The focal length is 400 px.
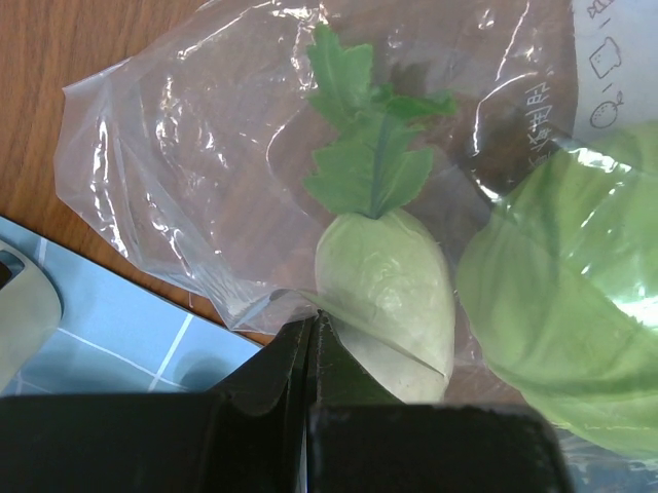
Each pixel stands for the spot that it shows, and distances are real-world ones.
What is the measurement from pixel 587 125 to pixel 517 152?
2.3cm

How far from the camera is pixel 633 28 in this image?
12.1 centimetres

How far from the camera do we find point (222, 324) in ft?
0.74

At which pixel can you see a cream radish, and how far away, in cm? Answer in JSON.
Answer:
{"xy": [386, 298], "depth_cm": 13.1}

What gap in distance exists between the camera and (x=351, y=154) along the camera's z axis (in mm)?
136

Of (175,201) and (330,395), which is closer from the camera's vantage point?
(330,395)

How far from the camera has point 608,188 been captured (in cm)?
10.1

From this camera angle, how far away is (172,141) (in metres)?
0.16

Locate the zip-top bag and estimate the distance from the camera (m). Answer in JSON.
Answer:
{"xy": [195, 154], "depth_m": 0.163}

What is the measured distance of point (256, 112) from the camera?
150mm

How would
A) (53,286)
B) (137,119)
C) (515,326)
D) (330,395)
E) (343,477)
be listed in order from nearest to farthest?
(343,477) → (330,395) → (515,326) → (137,119) → (53,286)

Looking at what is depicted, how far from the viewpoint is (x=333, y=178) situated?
0.461 ft

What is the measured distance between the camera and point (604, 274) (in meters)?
0.10

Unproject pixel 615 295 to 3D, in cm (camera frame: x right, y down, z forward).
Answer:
(6.8, 1.1, 9.7)

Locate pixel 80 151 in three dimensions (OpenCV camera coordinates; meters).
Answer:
(-0.111, -0.043, 0.173)

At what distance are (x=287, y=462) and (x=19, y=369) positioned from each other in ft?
0.69

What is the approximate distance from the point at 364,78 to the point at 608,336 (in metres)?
0.10

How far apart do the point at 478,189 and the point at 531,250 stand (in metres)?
0.05

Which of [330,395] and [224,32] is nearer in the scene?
[330,395]
